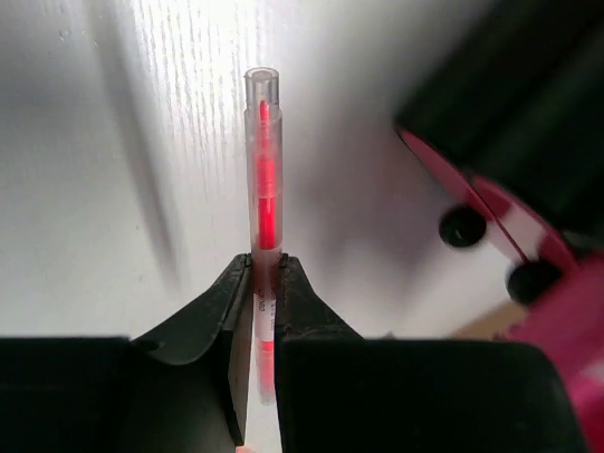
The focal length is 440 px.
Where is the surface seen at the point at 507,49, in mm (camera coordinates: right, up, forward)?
(98, 85, 210)

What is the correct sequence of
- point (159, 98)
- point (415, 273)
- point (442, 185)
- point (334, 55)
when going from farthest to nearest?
point (415, 273) > point (442, 185) > point (334, 55) > point (159, 98)

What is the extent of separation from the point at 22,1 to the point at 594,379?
0.249 meters

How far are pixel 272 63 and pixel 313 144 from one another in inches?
2.10

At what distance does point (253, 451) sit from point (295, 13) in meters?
0.363

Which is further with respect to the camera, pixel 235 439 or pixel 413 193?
pixel 413 193

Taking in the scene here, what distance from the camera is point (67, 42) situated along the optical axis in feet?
0.559

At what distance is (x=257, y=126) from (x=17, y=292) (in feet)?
0.595

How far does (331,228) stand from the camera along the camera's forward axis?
29.0 centimetres

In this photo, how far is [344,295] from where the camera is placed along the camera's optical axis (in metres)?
0.334

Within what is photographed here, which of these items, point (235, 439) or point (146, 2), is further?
point (146, 2)

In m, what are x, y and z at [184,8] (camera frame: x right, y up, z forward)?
(-0.050, 0.094, 0.183)

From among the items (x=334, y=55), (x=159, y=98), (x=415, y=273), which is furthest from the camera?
(x=415, y=273)

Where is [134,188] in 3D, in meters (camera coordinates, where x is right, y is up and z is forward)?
(-0.084, 0.019, 0.216)

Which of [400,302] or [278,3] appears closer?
[278,3]

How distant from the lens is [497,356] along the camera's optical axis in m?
0.034

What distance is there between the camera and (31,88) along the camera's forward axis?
173 millimetres

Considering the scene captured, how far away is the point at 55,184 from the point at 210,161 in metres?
0.075

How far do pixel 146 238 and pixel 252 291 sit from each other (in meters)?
0.129

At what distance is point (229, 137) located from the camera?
0.224 metres

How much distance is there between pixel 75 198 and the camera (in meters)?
0.206

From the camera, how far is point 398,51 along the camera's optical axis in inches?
9.46

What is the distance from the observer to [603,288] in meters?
0.157
